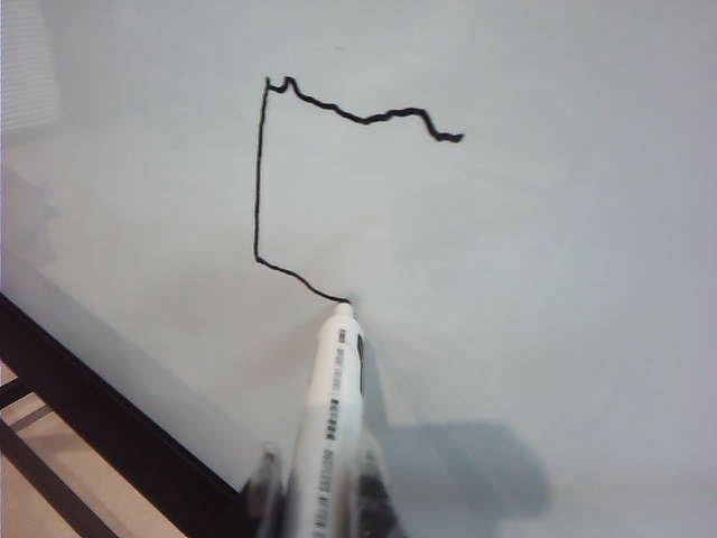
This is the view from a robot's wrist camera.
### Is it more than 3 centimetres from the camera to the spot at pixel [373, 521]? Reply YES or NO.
YES

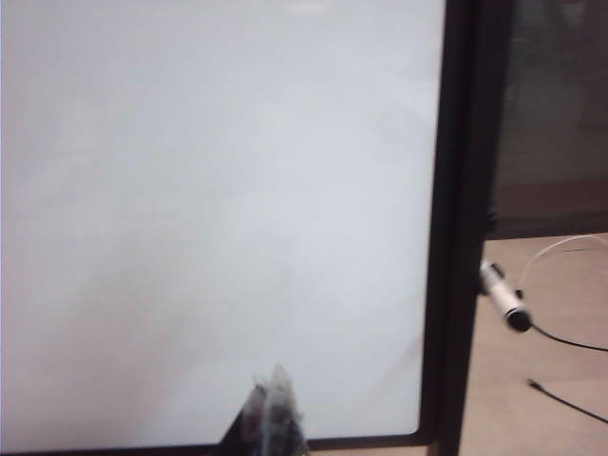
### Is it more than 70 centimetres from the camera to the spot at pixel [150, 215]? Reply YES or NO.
NO

